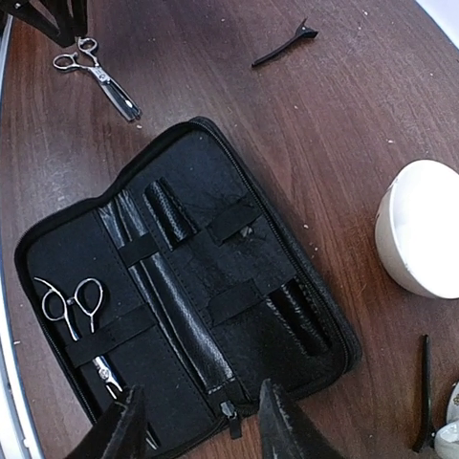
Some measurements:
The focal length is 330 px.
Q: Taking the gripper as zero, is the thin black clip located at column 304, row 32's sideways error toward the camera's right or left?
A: Right.
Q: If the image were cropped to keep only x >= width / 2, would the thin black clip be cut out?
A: No.
